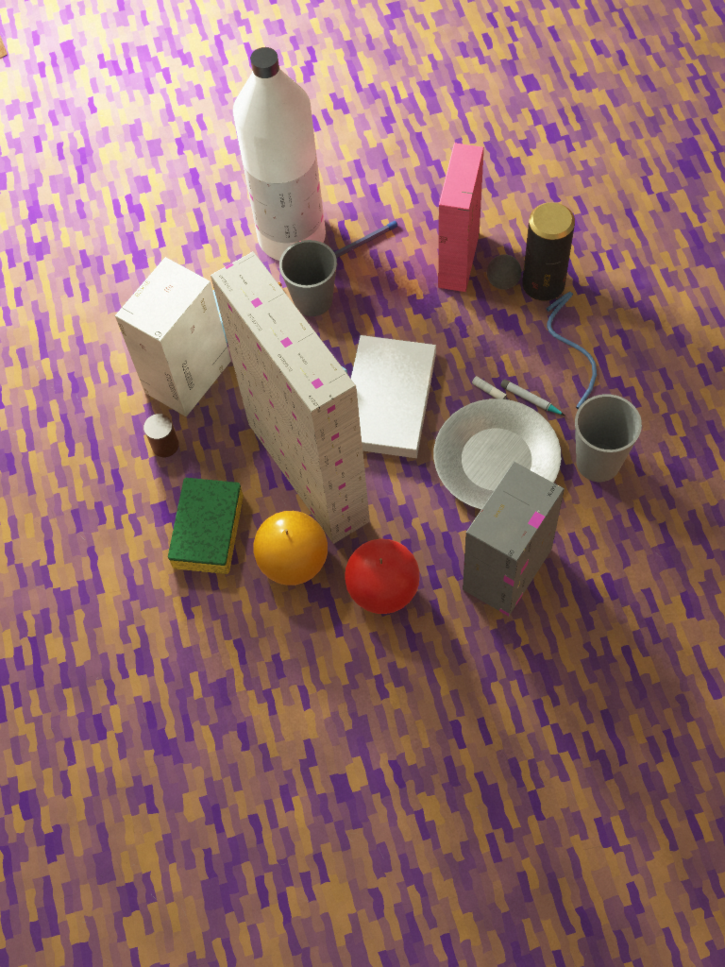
- Can you tell if the pencil at (366,239) is closer to the camera than the spot at (266,870)? Reply YES or NO.
- NO
- what depth is the sponge at (206,525) at
- Around 1.48 m.
- Find the distance between the spot at (672,320) and the camera.
- It's about 1.61 m away.
